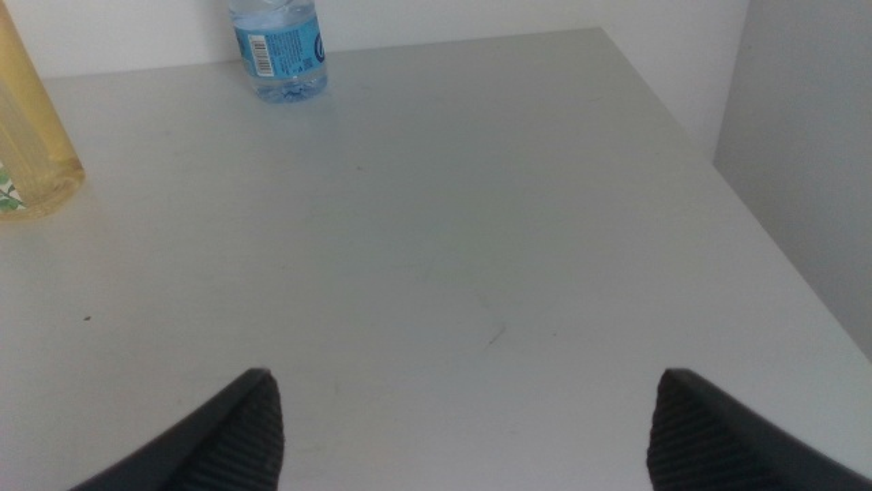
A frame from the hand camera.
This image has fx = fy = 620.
Operator: How far is the yellow tea bottle at column 41, row 168 displaced sideways from the gripper fingers? Answer in a sentence.
Robot: Measured sideways from the fingers, the position of the yellow tea bottle at column 41, row 168 is 0.270m left.
Operator: How deep is the yellow tea bottle at column 41, row 168 relative to the fingertips, in the gripper's pointing direction? Answer in a sentence.
Robot: The approach depth from the fingertips to the yellow tea bottle at column 41, row 168 is about 0.302m.
